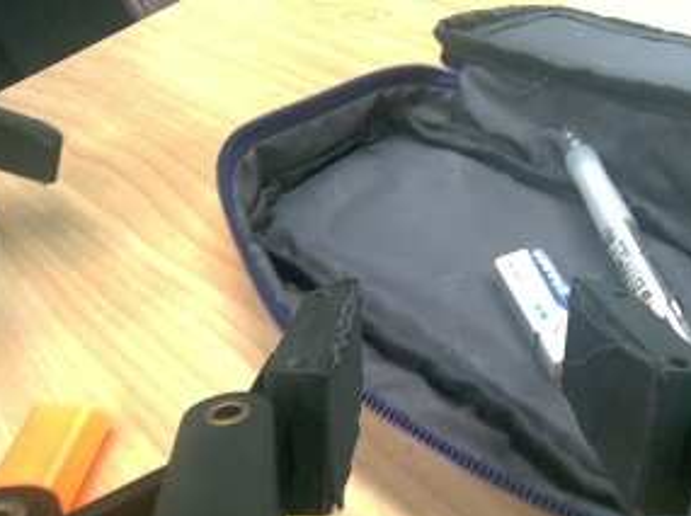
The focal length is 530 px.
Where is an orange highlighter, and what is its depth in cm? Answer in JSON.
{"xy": [49, 459], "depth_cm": 15.4}
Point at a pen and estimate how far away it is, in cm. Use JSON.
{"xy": [617, 224], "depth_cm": 17.3}
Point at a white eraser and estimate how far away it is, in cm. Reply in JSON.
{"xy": [534, 284], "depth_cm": 16.7}
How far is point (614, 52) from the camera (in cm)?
22.4
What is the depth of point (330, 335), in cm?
8.0
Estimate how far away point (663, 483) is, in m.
0.07
